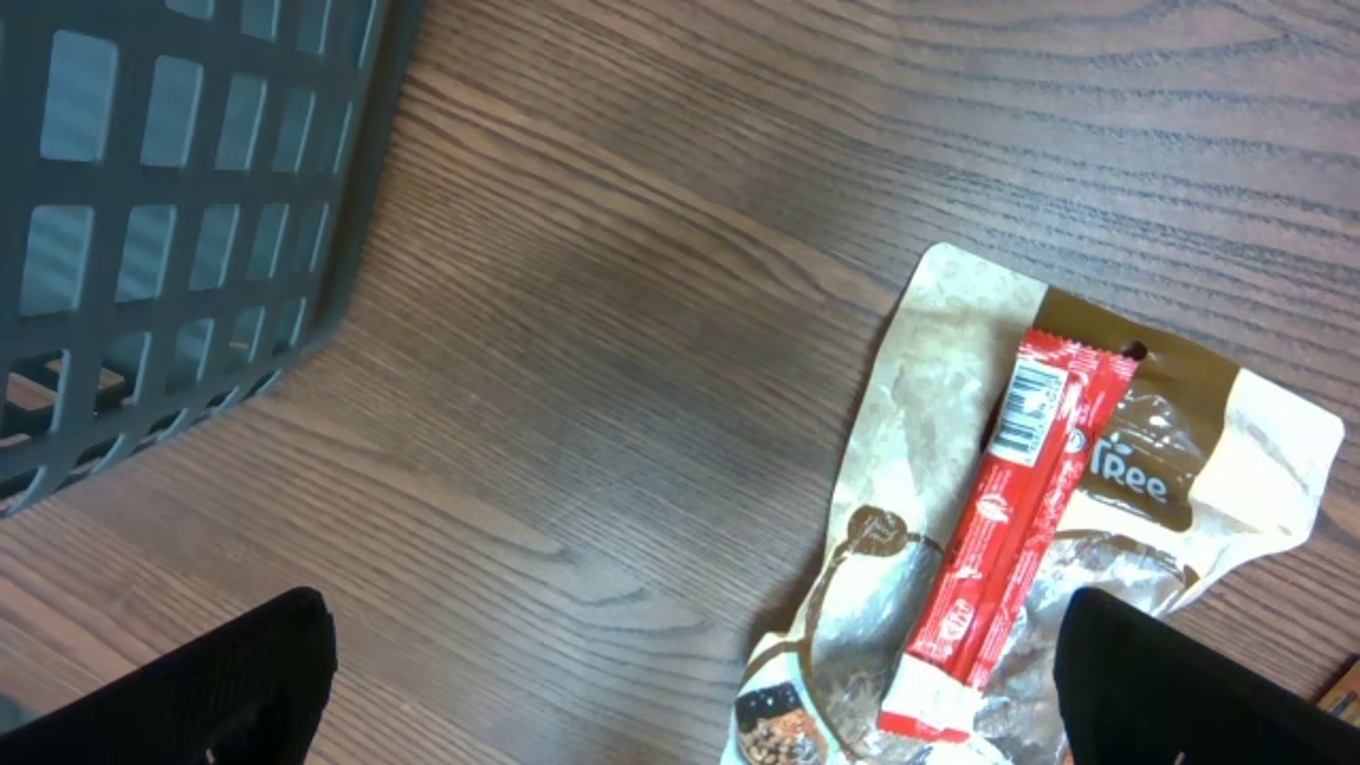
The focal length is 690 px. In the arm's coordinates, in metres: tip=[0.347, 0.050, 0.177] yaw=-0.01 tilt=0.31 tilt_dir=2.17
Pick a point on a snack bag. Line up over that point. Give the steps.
Snack bag: pixel (1197, 496)
Spot straight below the gripper: (765, 379)
Gap right in the picture ~ 0.146 m
Gap up in the picture ~ -0.028 m
Picture right, in the arm's axes = (cos(yaw), sin(yaw)) = (cos(-0.01), sin(-0.01)) = (1.000, -0.010)
Picture up, in the arm's axes = (-sin(yaw), cos(yaw)) = (0.010, 1.000)
Move = gap right * picture right + gap up * picture up = 0.146 * (1.000, -0.010) + (-0.028) * (0.010, 1.000) = (0.146, -0.029) m
New position = tip + move = (0.347, 0.050) + (0.146, -0.029) = (0.493, 0.021) m
Distance to move = sqrt(0.146**2 + (-0.029)**2) = 0.149 m
Lined up to begin with (within 0.02 m)? 0.149 >= 0.02, so no
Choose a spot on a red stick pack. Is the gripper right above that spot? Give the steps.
Red stick pack: pixel (1069, 381)
Spot straight below the gripper: (765, 379)
Gap right in the picture ~ 0.097 m
Gap up in the picture ~ 0.012 m
Picture right, in the arm's axes = (cos(yaw), sin(yaw)) = (cos(-0.01), sin(-0.01)) = (1.000, -0.010)
Picture up, in the arm's axes = (-sin(yaw), cos(yaw)) = (0.010, 1.000)
Move = gap right * picture right + gap up * picture up = 0.097 * (1.000, -0.010) + 0.012 * (0.010, 1.000) = (0.097, 0.011) m
New position = tip + move = (0.347, 0.050) + (0.097, 0.011) = (0.444, 0.061) m
Distance to move = sqrt(0.097**2 + 0.011**2) = 0.098 m
Lined up (within 0.02 m)? 0.098 >= 0.02, so no
